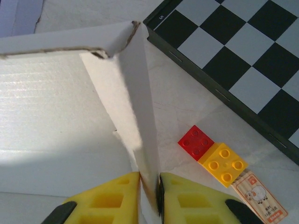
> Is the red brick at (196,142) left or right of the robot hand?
That's right.
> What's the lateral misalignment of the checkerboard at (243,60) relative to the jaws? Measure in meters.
Close to 0.109 meters right.
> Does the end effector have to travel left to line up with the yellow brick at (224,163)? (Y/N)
N
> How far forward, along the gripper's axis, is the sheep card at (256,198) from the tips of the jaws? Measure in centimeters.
The sheep card at (256,198): 7.7 centimeters.
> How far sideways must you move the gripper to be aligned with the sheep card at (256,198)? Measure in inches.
About 4.9 inches right.
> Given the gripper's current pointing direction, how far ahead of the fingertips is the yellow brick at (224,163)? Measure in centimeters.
That'd be 7.2 centimeters.
